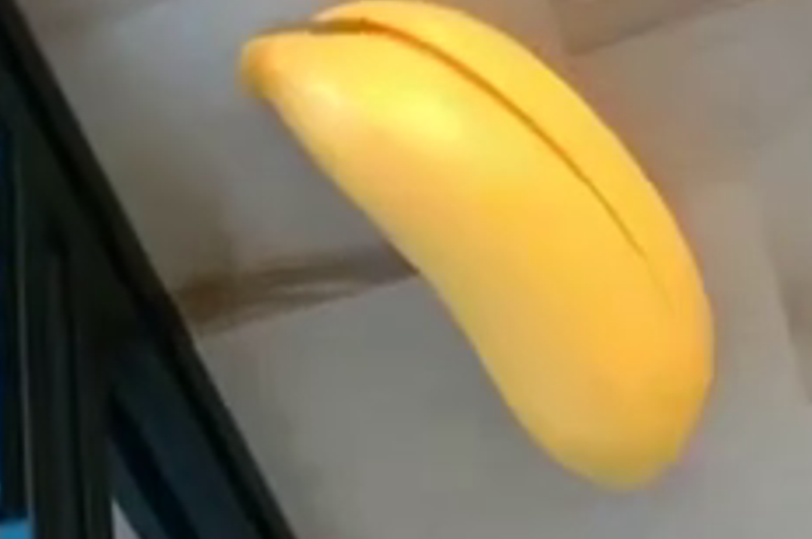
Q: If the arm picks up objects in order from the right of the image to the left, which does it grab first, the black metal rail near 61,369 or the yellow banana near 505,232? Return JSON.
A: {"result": "the yellow banana"}
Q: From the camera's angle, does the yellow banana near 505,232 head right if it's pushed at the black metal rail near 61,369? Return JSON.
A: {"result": "no"}
